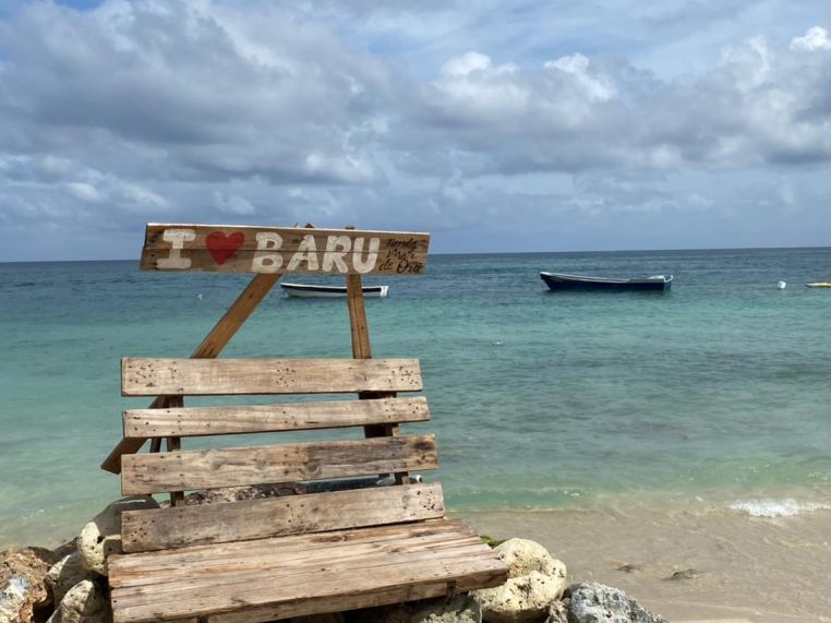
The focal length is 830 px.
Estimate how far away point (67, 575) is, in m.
5.277
